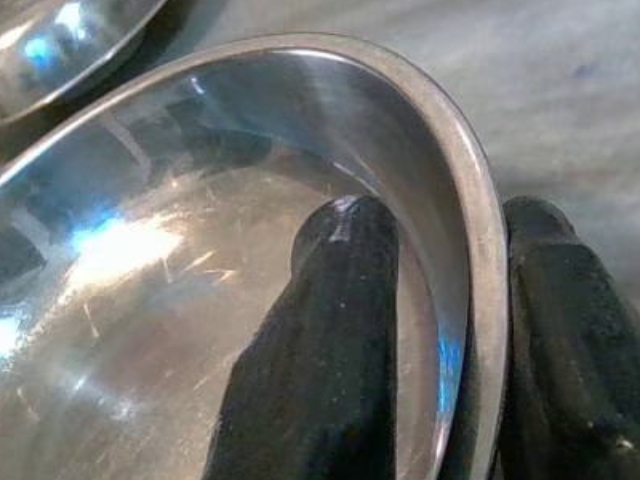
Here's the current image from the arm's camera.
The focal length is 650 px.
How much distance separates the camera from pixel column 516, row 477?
71 mm

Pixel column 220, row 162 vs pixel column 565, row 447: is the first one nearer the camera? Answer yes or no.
no

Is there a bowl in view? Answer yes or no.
yes

